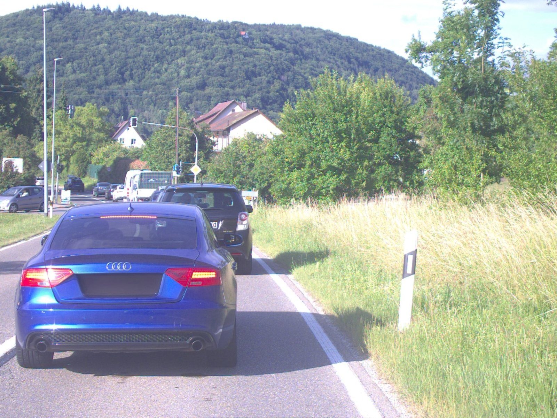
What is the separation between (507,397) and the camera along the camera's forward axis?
7619 mm

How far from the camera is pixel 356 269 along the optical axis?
19.2m

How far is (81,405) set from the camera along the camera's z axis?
8349 millimetres

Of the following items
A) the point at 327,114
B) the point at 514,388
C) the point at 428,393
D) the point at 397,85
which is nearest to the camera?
the point at 514,388

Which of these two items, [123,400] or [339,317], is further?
[339,317]

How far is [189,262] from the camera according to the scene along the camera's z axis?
903 centimetres

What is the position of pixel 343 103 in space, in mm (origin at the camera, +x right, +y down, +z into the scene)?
(2846, -4607, 52543)

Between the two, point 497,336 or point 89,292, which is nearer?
point 89,292

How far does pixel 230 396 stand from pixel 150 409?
848 mm

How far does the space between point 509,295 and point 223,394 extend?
19.4 feet

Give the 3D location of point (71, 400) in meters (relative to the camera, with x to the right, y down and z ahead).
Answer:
(-1.49, 1.37, 8.58)

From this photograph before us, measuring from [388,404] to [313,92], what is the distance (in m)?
46.5

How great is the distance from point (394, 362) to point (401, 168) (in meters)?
55.7

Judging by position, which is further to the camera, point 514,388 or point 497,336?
point 497,336

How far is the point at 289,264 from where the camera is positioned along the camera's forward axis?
24.0 m

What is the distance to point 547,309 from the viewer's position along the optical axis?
12.2m

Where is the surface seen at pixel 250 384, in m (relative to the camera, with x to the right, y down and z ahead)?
(-0.21, 1.35, 9.21)

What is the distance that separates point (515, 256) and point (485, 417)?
6.70 metres

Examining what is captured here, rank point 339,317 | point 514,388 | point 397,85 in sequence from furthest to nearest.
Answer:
1. point 397,85
2. point 339,317
3. point 514,388

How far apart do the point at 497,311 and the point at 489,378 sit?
156 inches

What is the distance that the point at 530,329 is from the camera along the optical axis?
9.84 metres

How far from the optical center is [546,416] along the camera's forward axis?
7.16 metres

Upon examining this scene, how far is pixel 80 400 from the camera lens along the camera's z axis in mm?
8602
